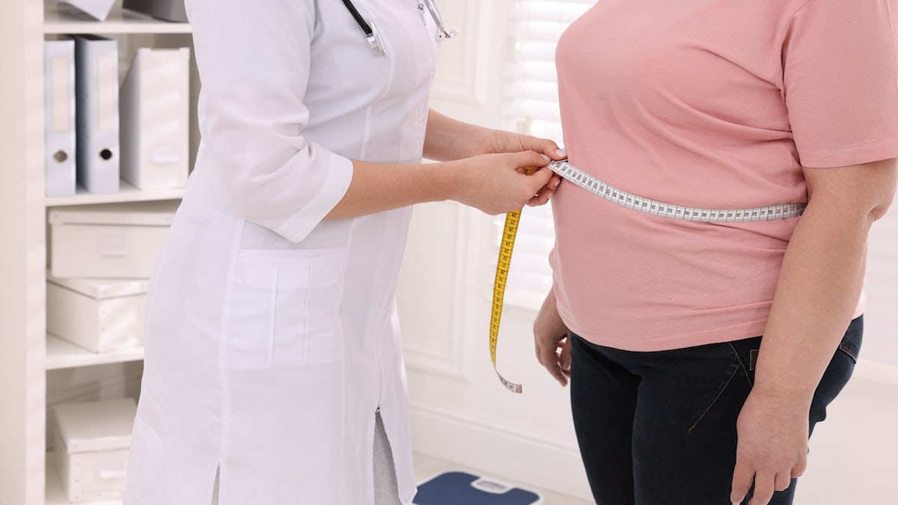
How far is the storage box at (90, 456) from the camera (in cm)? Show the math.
Edges: (94, 401), (94, 500)
Physical span ≈ 27.3 cm
Span in the image = 500 − 401 = 99 px
Focal length ≈ 940 px
Depth = focal length × physical span / span in the image = 940 × 27.3 / 99 = 259.2 cm
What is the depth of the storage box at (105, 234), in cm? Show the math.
Edges: (48, 240), (166, 238)
Physical span ≈ 31.3 cm
Span in the image = √((166 − 48)² + (240 − 238)²) = 118 px
Depth = focal length × physical span / span in the image = 940 × 31.3 / 118 = 249.3 cm
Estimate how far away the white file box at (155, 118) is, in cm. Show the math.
Edges: (155, 48), (154, 189)
Physical span ≈ 37.0 cm
Span in the image = √((155 − 154)² + (189 − 48)²) = 141 px
Depth = focal length × physical span / span in the image = 940 × 37.0 / 141 = 246.7 cm
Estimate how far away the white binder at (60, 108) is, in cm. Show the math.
Edges: (59, 40), (61, 196)
Physical span ≈ 38.3 cm
Span in the image = √((61 − 59)² + (196 − 40)²) = 156 px
Depth = focal length × physical span / span in the image = 940 × 38.3 / 156 = 230.8 cm
